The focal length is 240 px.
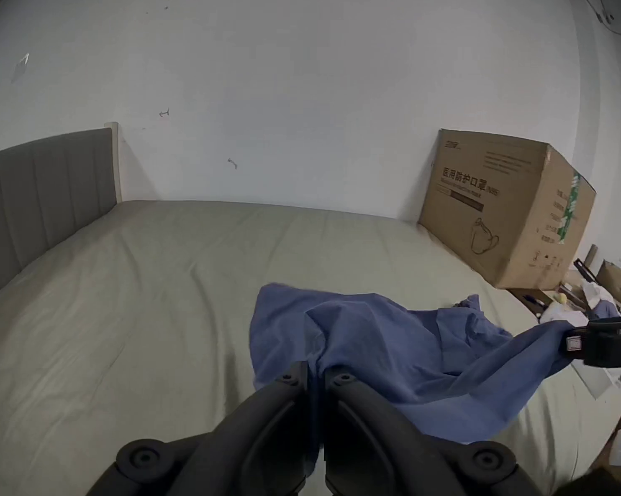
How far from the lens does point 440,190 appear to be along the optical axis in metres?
0.985

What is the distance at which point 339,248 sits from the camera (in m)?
0.697

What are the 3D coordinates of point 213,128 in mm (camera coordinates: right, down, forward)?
(-411, -509, 881)

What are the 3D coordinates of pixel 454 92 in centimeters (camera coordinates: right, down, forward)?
(69.5, -78.1, 86.5)

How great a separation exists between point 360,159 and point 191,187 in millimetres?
770

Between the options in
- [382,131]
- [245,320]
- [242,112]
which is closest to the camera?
[245,320]

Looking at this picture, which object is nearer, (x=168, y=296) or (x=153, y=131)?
(x=168, y=296)

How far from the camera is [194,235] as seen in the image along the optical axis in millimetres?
648

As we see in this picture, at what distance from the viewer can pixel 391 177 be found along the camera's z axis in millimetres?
1054

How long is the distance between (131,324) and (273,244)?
422 millimetres

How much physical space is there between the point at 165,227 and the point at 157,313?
1.371ft

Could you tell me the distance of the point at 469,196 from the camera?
787 mm

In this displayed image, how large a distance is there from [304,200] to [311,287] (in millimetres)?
647

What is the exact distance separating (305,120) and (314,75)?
0.668ft

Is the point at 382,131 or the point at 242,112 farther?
the point at 382,131

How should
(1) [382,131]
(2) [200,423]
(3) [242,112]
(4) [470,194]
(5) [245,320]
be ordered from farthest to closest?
(1) [382,131], (3) [242,112], (4) [470,194], (5) [245,320], (2) [200,423]

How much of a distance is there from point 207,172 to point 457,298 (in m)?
1.043

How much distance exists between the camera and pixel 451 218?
0.892m

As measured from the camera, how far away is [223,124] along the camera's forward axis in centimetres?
87.8

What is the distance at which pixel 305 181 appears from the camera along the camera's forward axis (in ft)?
3.373

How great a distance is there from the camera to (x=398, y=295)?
50.7cm

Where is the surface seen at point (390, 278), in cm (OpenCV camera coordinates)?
(20.2, 7.5, 57.5)
